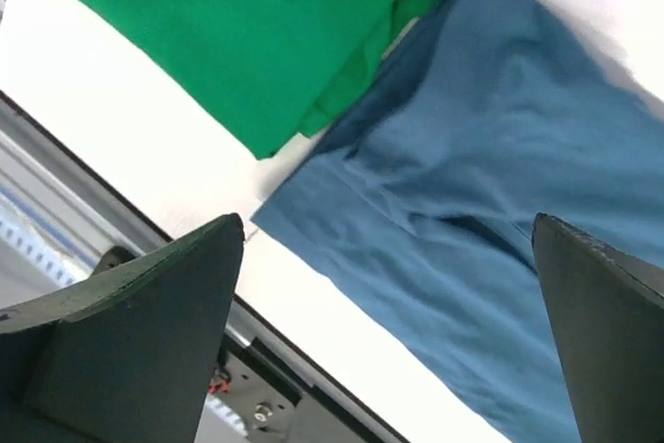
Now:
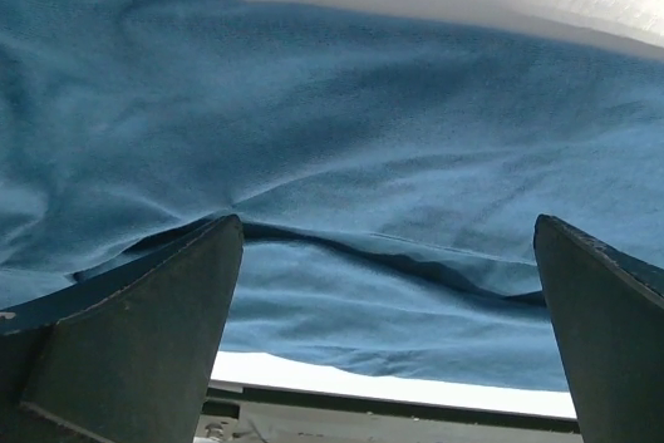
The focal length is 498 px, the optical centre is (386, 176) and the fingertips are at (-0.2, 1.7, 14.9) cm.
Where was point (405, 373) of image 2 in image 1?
[499, 424]
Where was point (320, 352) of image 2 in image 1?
[456, 369]
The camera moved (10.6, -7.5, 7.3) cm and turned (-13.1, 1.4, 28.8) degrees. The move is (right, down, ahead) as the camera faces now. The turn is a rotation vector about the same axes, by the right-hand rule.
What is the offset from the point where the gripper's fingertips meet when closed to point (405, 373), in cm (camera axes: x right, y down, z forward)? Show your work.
In image 1: (499, 424)
Lens distortion: small
Corrected for the turn = (499, 424) rotated by (13.1, -1.4, -28.8) degrees = (551, 224)
Parallax in y = 224 - 373 = -149 px
Pixels from centre = 224 - 176 = 48 px
Depth = (focal length * move down - pixels from centre * move ahead) / parallax = (498 * (-7.5) - 48 * 7.3) / (-149) = (-3735 - 350.4) / (-149) = -4085.4 / (-149) = 27.4 cm
Right of the camera = (x - centre x) * depth / focal length = (405 - 386) * 27.4 / 498 = 1.0 cm
Down from the camera = (y - centre y) * depth / focal length = (373 - 176) * 27.4 / 498 = 10.8 cm
From the fingertips = (right, down, depth) - fingertips = (1.0, 10.8, 27.4) - (-0.2, 1.7, 14.9) = (1.2, 9.1, 12.5) cm
Between the fingers? no
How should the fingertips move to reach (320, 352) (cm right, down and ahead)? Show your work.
In image 1: (456, 369)
Lens distortion: small
Corrected for the turn = (456, 369) rotated by (13.1, -1.4, -28.8) degrees = (493, 200)
Parallax in x = 493 - 320 = 173 px
Pixels from centre = 493 - 386 = 107 px
Depth = (focal length * move right - pixels from centre * move ahead) / parallax = (498 * 10.6 - 107 * 7.3) / 173 = (5278.8 - 781.1) / 173 = 4497.7 / 173 = 26.0 cm
Right of the camera = (x - centre x) * depth / focal length = (320 - 386) * 26.0 / 498 = -3.4 cm
Down from the camera = (y - centre y) * depth / focal length = (352 - 176) * 26.0 / 498 = 9.2 cm
From the fingertips = (right, down, depth) - fingertips = (-3.4, 9.2, 26.0) - (-0.2, 1.7, 14.9) = (-3.2, 7.5, 11.1) cm
Between the fingers? no
